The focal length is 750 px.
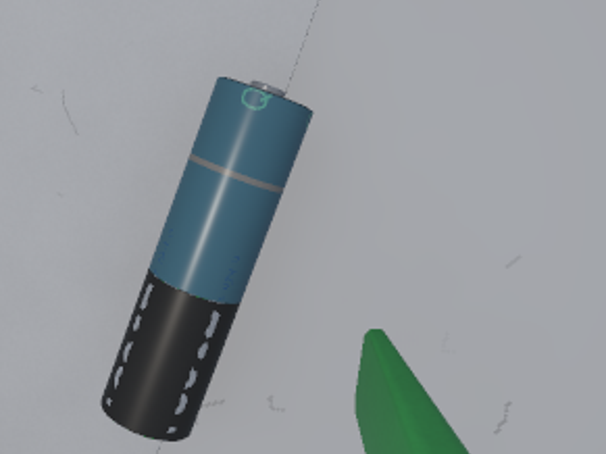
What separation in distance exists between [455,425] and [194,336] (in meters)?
0.053

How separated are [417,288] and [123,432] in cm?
6.6

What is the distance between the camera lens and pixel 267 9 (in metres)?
0.143

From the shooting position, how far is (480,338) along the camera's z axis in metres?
0.145

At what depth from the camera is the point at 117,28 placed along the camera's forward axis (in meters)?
0.146

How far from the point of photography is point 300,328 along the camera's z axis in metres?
0.148

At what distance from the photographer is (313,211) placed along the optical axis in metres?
0.146

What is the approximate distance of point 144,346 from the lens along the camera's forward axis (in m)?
0.132

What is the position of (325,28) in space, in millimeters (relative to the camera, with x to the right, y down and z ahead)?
(4, -37, 143)

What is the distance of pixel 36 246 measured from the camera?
0.494ft

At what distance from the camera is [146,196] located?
0.484 feet

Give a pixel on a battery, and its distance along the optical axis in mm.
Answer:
(205,259), 129 mm

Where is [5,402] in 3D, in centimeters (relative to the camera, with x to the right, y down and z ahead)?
(-6.3, 3.7, 15.4)
